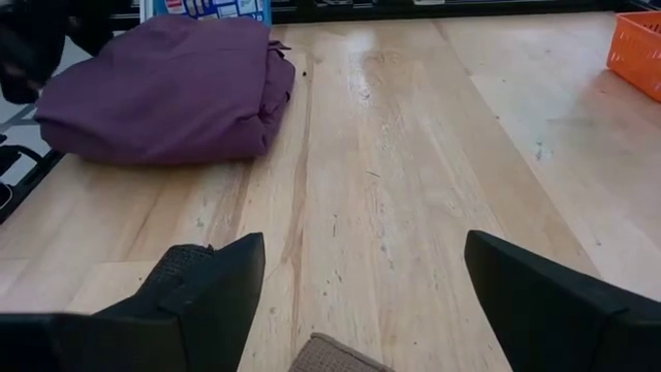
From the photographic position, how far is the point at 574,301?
6.4cm

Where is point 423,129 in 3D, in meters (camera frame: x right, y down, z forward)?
(0.089, -0.058, 0.322)

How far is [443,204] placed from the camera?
9.93 inches

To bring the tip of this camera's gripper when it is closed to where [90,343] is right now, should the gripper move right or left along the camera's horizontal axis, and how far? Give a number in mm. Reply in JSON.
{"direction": "left", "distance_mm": 40}

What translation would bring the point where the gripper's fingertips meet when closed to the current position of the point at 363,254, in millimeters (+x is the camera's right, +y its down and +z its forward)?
(10, 25, 113)

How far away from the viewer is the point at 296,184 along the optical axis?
0.273m

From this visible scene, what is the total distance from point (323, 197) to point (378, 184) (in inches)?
1.81

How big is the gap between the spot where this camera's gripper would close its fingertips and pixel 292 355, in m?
0.103

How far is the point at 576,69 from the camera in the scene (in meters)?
0.402

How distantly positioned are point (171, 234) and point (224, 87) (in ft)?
0.416

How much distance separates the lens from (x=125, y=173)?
290 mm

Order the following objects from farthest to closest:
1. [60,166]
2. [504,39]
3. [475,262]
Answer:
1. [504,39]
2. [60,166]
3. [475,262]

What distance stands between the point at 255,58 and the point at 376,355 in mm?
290

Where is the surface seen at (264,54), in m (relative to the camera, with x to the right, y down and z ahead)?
(-0.073, -0.147, 0.360)

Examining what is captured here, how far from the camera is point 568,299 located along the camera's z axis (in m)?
0.065

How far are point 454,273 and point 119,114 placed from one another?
0.890 ft

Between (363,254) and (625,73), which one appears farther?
(625,73)

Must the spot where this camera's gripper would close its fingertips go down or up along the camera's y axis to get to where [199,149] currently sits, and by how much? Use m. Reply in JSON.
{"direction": "up", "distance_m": 0.051}

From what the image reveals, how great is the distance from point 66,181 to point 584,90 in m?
0.524

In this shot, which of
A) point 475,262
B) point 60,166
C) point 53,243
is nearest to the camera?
point 475,262

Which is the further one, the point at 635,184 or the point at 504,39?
the point at 504,39

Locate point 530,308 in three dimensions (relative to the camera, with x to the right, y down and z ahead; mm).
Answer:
(45, 27, 76)

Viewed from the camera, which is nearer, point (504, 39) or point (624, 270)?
point (624, 270)

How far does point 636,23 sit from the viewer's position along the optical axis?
15.03 inches

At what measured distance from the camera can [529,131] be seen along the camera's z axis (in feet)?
1.032

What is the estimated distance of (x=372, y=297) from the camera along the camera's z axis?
200 mm
